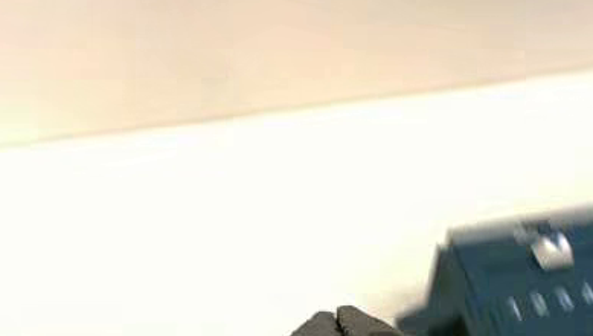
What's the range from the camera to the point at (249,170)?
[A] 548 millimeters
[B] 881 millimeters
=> A
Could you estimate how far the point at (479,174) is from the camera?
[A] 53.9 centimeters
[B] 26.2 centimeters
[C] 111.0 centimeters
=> A
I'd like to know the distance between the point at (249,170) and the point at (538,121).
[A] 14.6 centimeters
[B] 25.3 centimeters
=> B
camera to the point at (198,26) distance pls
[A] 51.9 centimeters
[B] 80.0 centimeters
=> A
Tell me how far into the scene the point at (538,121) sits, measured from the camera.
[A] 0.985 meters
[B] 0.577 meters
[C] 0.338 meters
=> B
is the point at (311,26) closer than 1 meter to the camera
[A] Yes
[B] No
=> A
